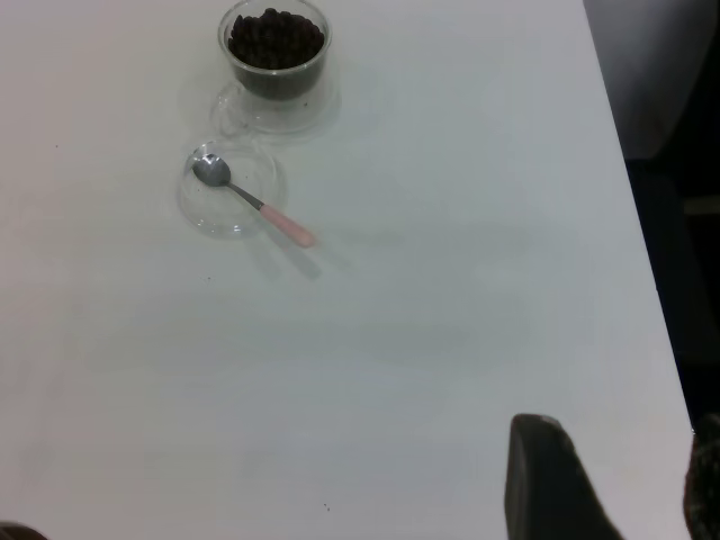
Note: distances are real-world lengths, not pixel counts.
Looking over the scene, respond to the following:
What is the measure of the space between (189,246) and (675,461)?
0.374 m

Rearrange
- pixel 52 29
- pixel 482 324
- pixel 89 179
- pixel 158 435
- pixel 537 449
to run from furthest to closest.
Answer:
pixel 52 29, pixel 89 179, pixel 482 324, pixel 158 435, pixel 537 449

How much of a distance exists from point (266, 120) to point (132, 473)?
0.304 m

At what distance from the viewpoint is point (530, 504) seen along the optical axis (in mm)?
93

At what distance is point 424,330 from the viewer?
1.631 feet

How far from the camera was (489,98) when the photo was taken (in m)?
0.606

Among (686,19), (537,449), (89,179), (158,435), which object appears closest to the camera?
(537,449)

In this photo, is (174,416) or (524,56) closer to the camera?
(174,416)

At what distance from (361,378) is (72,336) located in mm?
205

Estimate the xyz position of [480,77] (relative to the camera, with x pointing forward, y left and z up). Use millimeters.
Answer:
(618, -114, 180)

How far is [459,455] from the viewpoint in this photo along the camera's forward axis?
45.4cm

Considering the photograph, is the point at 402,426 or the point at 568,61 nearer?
the point at 402,426

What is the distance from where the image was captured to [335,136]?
58.1 centimetres

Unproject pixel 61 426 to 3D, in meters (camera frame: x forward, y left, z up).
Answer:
(0.454, 0.193, -0.099)

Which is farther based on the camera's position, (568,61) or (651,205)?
(651,205)

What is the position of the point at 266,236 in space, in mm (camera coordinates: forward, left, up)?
(531, 68, 31)

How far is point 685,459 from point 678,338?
388 millimetres

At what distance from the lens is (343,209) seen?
0.545 m

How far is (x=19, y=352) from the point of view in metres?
0.478

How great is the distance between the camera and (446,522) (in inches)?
17.07

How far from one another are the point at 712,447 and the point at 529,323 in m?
0.389

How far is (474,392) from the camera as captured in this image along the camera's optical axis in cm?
47.6

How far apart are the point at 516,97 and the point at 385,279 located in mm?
221
